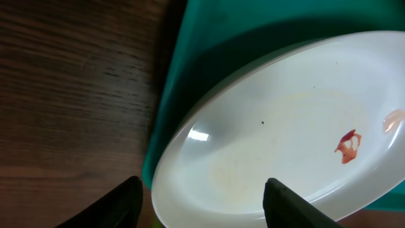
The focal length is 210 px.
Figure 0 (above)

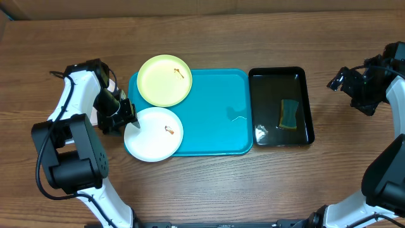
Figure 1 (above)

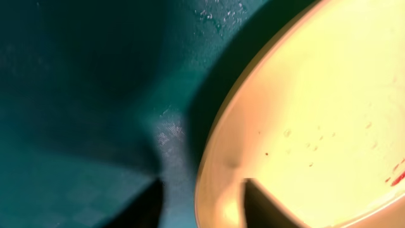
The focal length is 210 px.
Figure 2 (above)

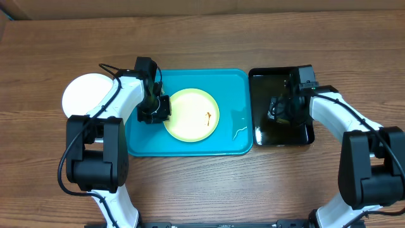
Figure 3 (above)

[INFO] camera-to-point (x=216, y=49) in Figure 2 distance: 3.1 in.
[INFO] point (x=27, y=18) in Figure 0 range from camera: 3.1 in.
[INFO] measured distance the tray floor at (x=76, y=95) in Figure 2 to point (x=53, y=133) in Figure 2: 0.8 in.
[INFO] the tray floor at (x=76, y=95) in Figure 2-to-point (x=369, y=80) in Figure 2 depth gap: 0.8 in.
